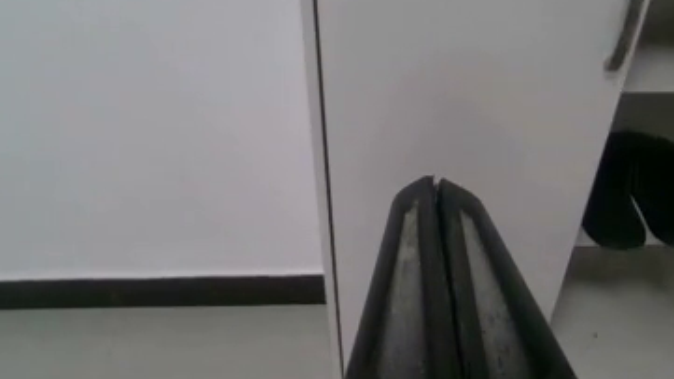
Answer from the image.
Give me the range from the camera to pixel (12, 98). Roughly is fine. Tell me briefly.

Pixel (12, 98) sits about 79cm away.

What's the distance to pixel (45, 168) from the camera position? Roughly is fine. Tell me briefly.

Looks like 86cm.

If I'm looking through this camera, how far away is pixel (135, 279)? Roughly is fine. Tell me briefly.

Maybe 99cm.

Find the distance between pixel (223, 269) and the camera. Roughly is fine. Tell me briefly.

Roughly 98cm from the viewpoint.

Looking at this photo, what's the depth of pixel (90, 131)? Roughly is fine. Tell me briefly.

82cm.

For this image, determine the depth of pixel (585, 142). Roughly is fine. Tell me briefly.

Depth: 49cm.

Estimate the distance that separates pixel (223, 269) and pixel (45, 168). Roughly is fine. Tell me briefly.

Roughly 29cm in a straight line.

